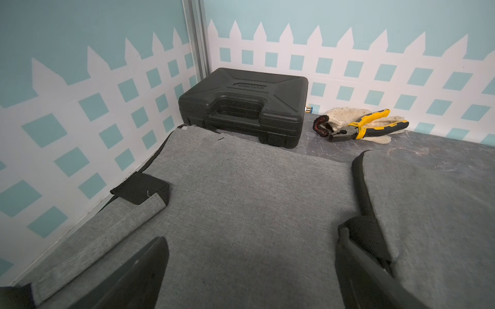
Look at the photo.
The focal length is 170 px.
How much reach is still needed along the approach axis to get level with the handle located at (x=366, y=132)?
246mm

Is the handle located at (x=366, y=132) right of the gripper or left of it?
right

